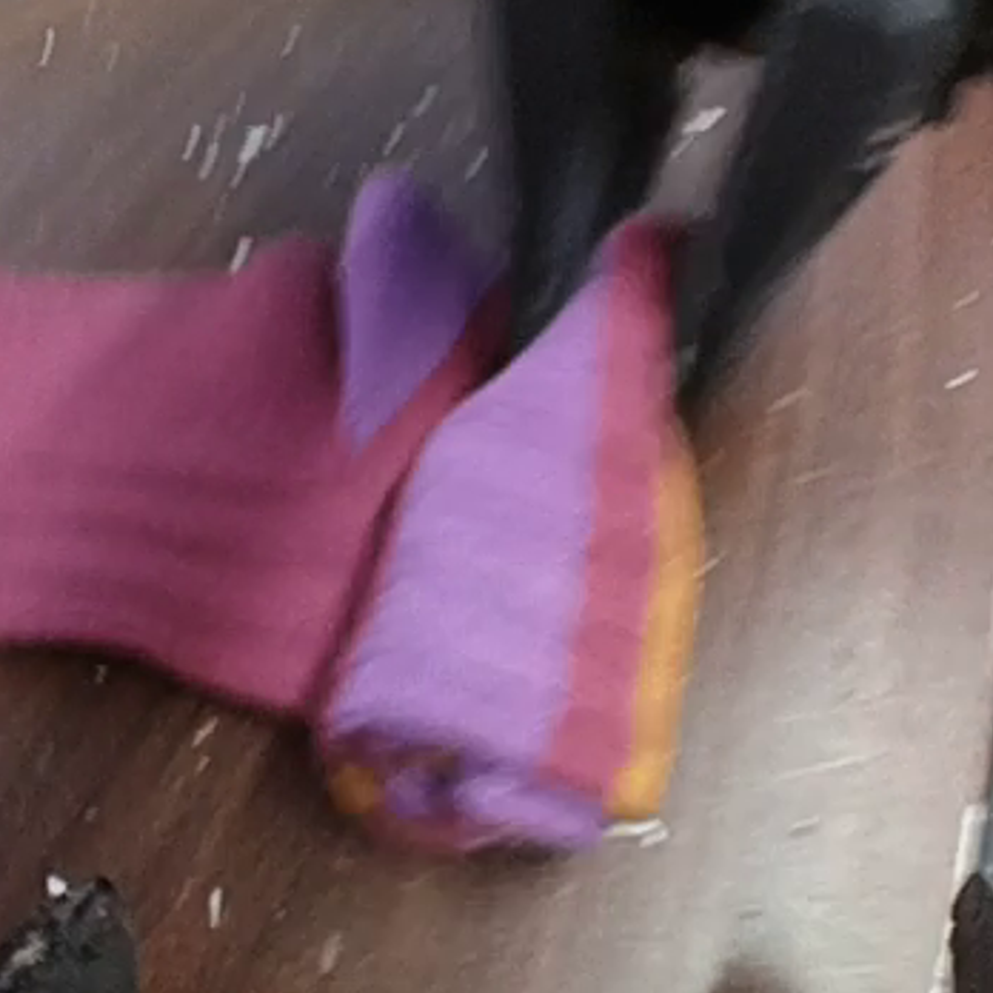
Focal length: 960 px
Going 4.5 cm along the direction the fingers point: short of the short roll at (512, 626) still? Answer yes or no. No.
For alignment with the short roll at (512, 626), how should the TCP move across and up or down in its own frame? 0.4 cm to the left, 2.3 cm up.
